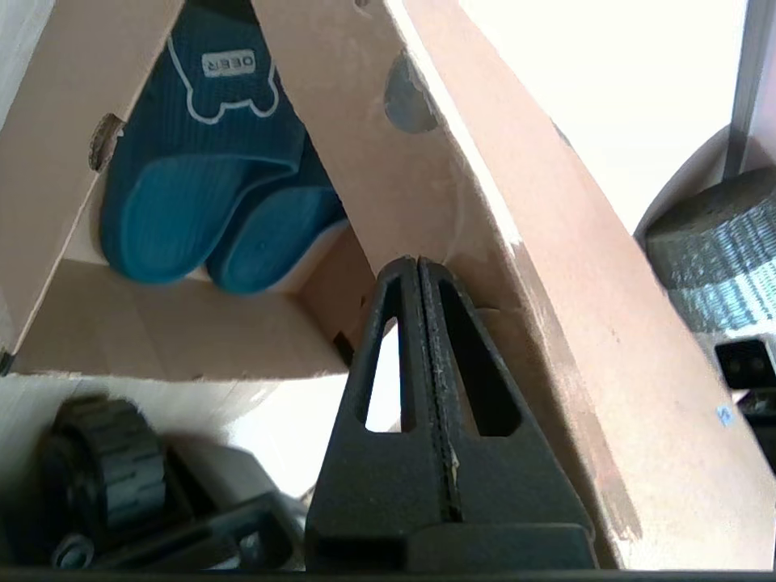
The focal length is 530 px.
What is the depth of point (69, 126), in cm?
25.0
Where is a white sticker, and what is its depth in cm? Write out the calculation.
Location: (231, 63)
Edges: (202, 66), (255, 60)
Span in pixels = √((255 - 202)² + (66 - 60)²) = 53 px
True span ≈ 3.3 cm
Distance from the camera = focal length · true span / span in pixels = 530 · 3.3 / 53 = 33.0 cm
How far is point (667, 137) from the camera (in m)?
0.961
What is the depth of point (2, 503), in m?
0.473
